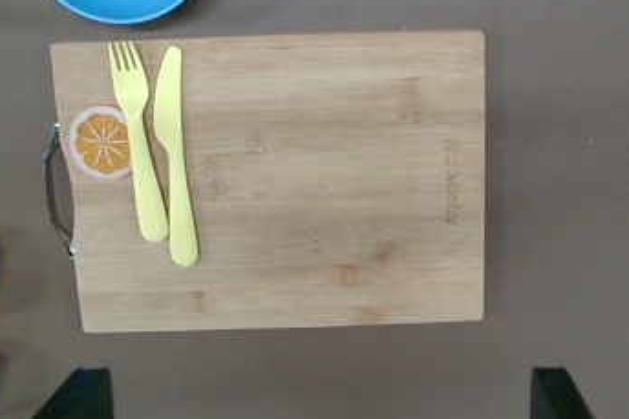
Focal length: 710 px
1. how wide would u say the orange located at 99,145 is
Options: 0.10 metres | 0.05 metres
0.05 metres
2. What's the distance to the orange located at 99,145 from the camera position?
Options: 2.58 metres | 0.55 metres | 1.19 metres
0.55 metres
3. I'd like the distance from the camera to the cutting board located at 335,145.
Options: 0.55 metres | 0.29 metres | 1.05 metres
0.55 metres
